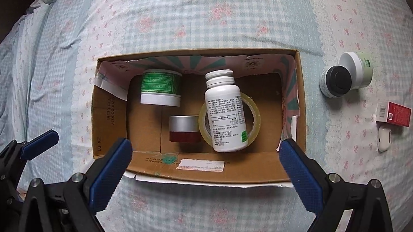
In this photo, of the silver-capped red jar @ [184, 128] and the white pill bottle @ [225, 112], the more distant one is the silver-capped red jar.
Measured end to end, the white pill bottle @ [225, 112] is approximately 4 inches.
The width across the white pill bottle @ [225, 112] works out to 2 inches.
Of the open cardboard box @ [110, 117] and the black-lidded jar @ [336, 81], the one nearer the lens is the black-lidded jar.
